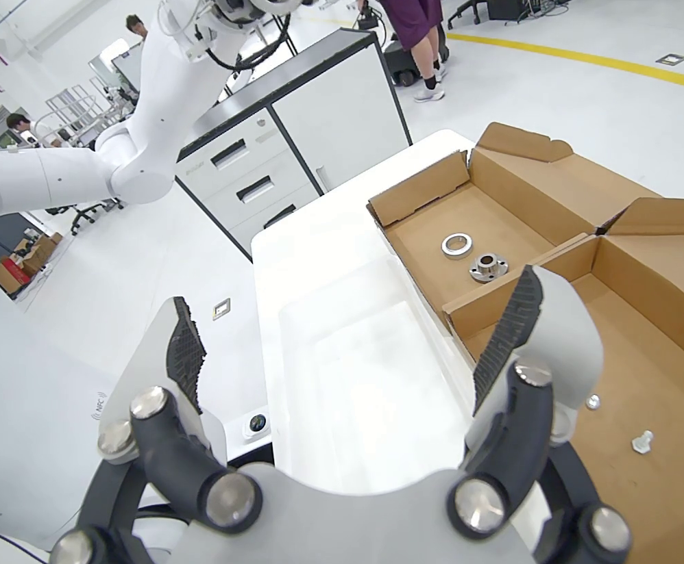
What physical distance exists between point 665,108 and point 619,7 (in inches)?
61.01

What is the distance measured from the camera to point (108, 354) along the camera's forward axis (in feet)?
6.792

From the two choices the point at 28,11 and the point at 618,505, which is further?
the point at 28,11

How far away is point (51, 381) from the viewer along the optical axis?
1.281 feet

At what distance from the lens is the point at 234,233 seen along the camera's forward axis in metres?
1.195

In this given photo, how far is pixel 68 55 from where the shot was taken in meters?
4.731

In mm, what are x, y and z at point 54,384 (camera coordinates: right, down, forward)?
(-337, 120, 393)

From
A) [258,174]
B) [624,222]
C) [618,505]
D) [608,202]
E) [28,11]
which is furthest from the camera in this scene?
[28,11]

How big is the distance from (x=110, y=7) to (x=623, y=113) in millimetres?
6377

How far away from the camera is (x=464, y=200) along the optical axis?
0.621 m

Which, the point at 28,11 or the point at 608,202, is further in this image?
the point at 28,11

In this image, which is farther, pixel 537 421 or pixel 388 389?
pixel 388 389

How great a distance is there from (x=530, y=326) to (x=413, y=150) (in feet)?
2.706

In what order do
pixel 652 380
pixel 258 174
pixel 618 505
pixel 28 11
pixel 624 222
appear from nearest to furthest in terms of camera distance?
pixel 618 505 < pixel 652 380 < pixel 624 222 < pixel 258 174 < pixel 28 11

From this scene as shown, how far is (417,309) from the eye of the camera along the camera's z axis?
507 mm

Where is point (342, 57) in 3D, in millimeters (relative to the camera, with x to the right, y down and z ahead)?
(-6, -643, 930)

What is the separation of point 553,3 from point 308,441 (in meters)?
4.014

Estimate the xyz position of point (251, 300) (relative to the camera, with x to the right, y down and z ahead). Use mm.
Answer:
(-505, 100, 1825)

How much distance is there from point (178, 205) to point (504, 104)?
2.955 meters

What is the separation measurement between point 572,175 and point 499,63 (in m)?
2.402

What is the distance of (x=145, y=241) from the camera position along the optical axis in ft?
9.956

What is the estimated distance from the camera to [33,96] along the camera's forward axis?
15.958 feet

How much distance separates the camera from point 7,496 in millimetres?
332
